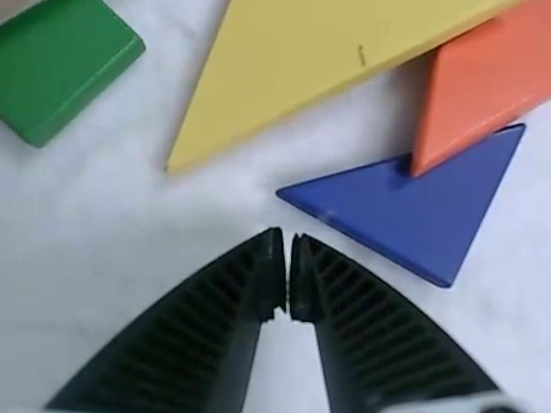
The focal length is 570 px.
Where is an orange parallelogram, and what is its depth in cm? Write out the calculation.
Position in the image: (499, 72)
Edge pixels: (470, 32), (519, 116)
Span in the image = √((519 - 470)² + (116 - 32)²) = 97 px
Actual span ≈ 2.4 cm
Depth = focal length · actual span / span in the image = 570 · 2.4 / 97 = 14.1 cm
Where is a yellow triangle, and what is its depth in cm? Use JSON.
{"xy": [317, 28], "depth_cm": 13.8}
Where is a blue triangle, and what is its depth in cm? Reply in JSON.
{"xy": [412, 205], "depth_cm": 14.0}
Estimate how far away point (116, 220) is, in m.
0.138
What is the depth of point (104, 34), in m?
0.134
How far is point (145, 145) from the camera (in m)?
0.141
